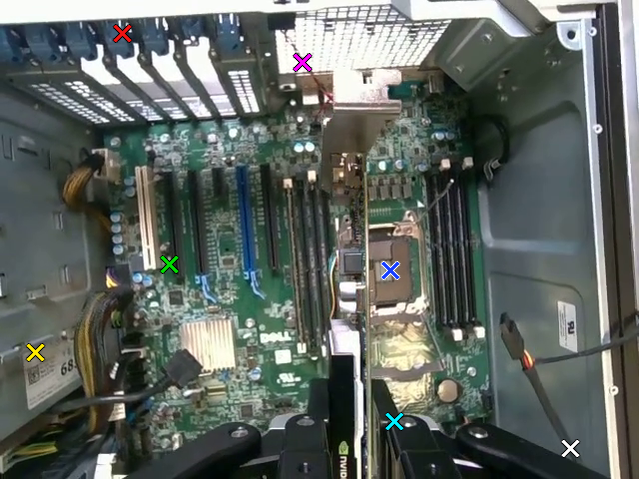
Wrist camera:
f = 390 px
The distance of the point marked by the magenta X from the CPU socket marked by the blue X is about 19 cm.
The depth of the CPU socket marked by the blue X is 35 cm.
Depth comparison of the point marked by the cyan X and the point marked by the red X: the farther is the point marked by the red X.
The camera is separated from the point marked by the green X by 34 cm.
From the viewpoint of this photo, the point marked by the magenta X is 29 cm away.
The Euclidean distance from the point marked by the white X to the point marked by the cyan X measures 19 cm.
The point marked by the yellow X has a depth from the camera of 24 cm.
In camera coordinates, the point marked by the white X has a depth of 22 cm.
